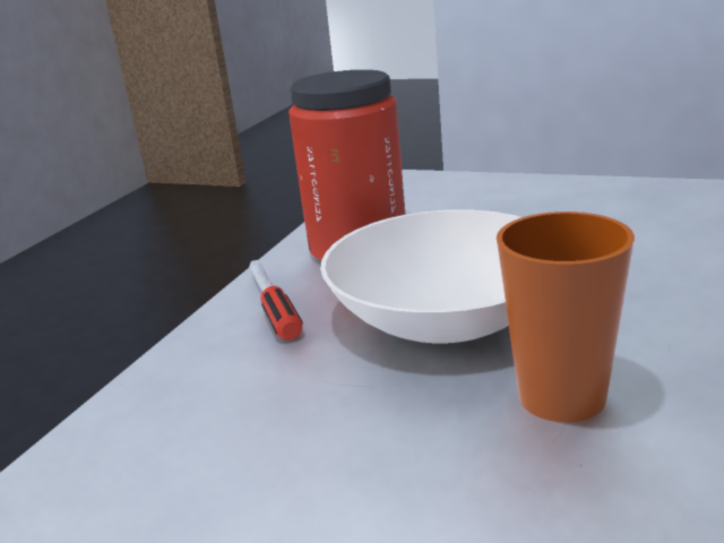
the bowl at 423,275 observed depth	56.9cm
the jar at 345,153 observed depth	57.0cm
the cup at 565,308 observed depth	37.1cm
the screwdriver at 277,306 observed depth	52.7cm
